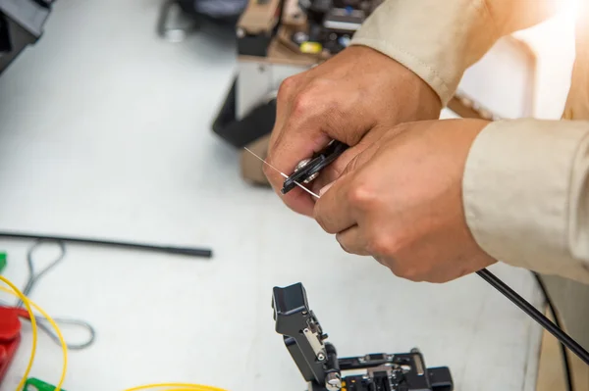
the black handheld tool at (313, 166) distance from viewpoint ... 26.8 in
